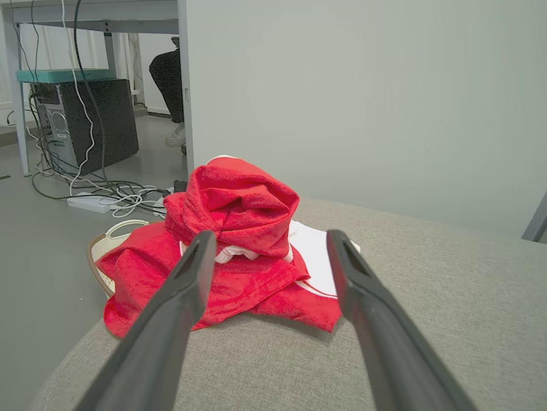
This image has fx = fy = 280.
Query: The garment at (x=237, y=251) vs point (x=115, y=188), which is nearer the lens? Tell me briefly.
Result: Looks like the garment at (x=237, y=251).
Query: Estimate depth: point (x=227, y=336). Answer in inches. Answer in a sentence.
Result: The depth is 9.6 in.
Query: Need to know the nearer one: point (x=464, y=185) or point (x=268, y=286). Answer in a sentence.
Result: Point (x=268, y=286) is nearer the lens.
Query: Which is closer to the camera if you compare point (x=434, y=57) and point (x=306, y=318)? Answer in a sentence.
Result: Point (x=306, y=318) is the nearer one.
